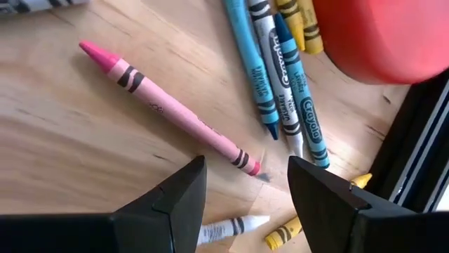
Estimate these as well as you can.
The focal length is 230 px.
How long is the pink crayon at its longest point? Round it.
Approx. 9 cm.
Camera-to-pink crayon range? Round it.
Approx. 8 cm.
